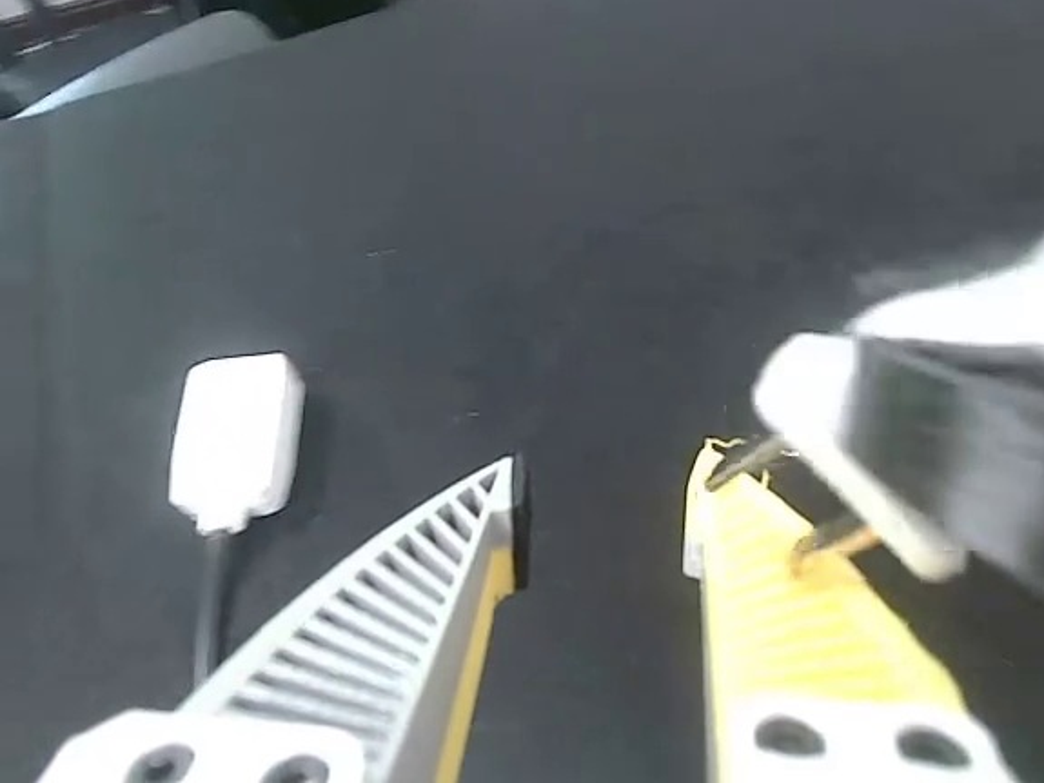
Is the strip of image to the left of the socket at 236,436 narrower than the strip to its right? Answer: Yes.
To move the view from the socket at 236,436 over to the plug at 828,436, should the frame pan left or right? Answer: Right.
